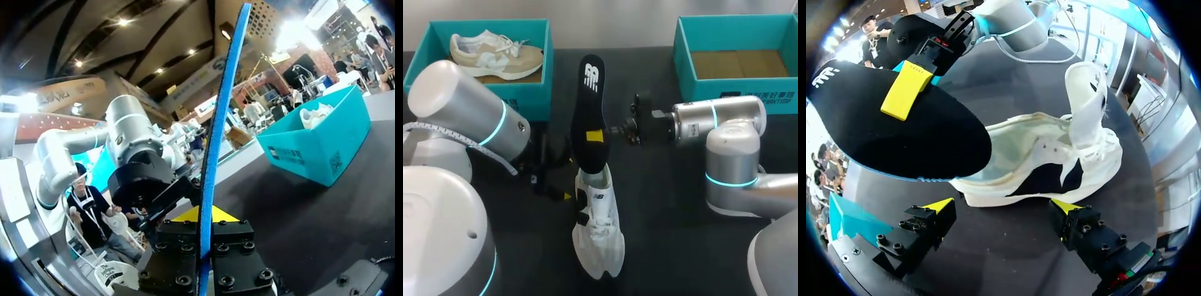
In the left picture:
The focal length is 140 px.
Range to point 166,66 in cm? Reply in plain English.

Point 166,66 sits about 593 centimetres away.

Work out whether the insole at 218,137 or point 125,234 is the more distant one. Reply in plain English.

Point 125,234 is the farther one.

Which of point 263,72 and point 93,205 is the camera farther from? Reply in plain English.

Point 263,72 is further.

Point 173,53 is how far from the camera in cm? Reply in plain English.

539 centimetres.

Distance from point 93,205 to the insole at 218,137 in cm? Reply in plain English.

I get 143 centimetres.

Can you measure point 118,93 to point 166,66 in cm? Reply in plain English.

268 centimetres or so.

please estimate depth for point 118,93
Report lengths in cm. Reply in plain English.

470 centimetres, roughly.

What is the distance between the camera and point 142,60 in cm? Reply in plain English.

488 centimetres.

